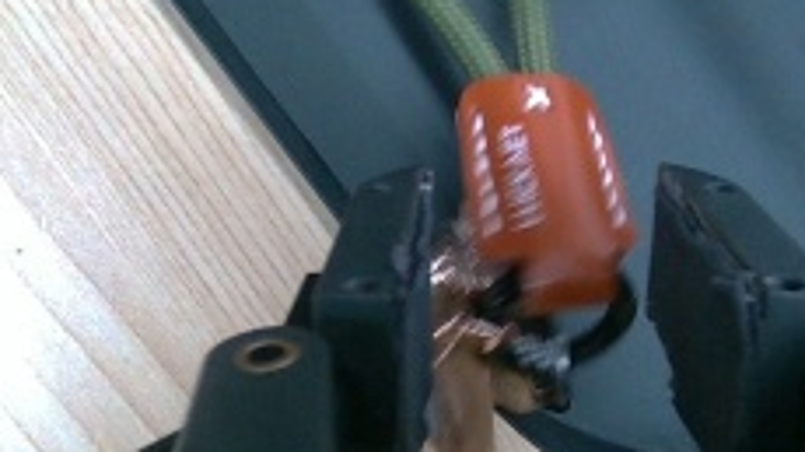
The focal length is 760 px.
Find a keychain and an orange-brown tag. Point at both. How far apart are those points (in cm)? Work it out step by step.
Keychain: pixel (526, 254), depth: about 9.8 cm
Orange-brown tag: pixel (544, 183), depth: about 9.8 cm
Offset in the image plane: about 0.9 cm
Depth offset = 9.8 - 9.8 = 0.0 cm
Straight-line distance = sqrt(offset in the image plane^2 + depth offset^2) = sqrt(0.9^2 + 0.0^2) = 0.9 cm
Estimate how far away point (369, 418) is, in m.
0.07
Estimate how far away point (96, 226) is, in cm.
15.9
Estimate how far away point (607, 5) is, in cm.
16.6
